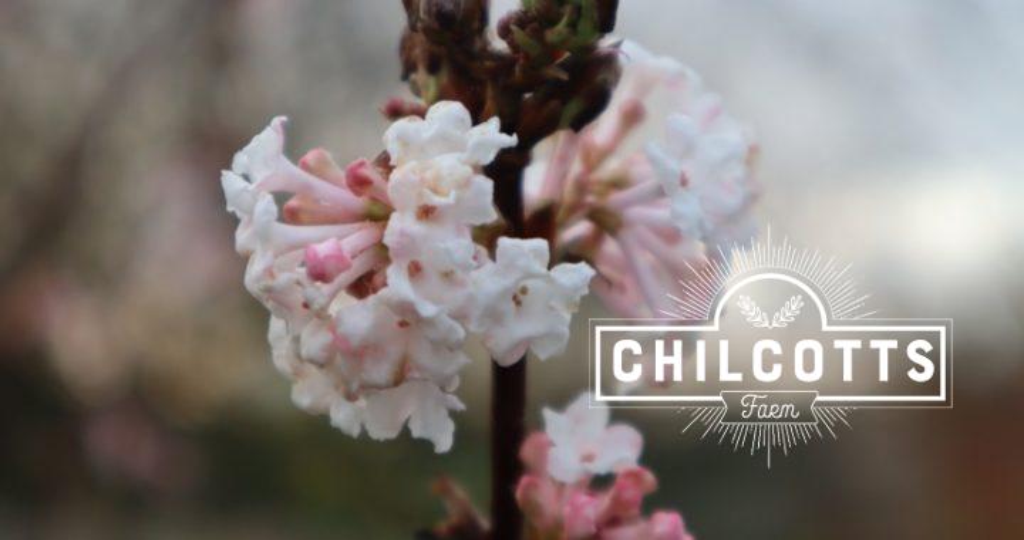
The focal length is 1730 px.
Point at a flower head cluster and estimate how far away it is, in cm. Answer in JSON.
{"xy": [393, 273], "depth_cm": 16.0}
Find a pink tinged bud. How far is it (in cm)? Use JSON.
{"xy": [313, 212], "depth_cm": 16.9}
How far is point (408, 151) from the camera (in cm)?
16.4
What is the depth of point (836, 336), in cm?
20.9
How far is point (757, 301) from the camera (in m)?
0.20
